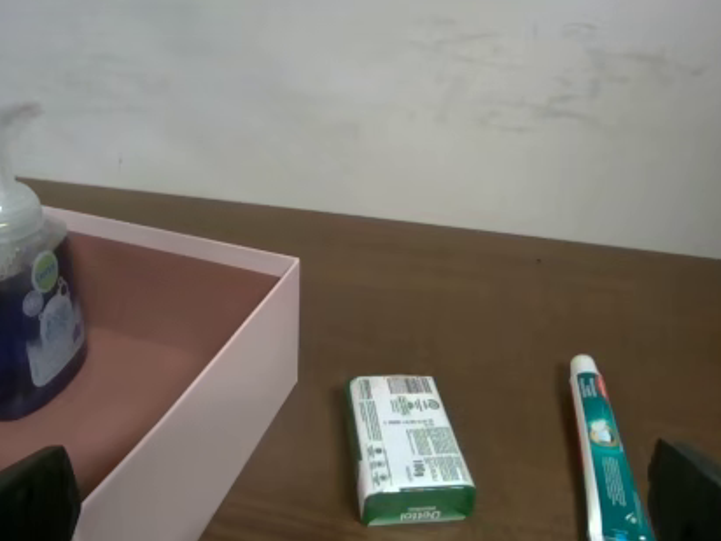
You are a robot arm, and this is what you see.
In the picture, would the bottle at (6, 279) be moved right or left to get to the green-and-white carton at (413, 475)?

Right

Relative to the green-and-white carton at (413, 475), is the bottle up or down in the image?

Up

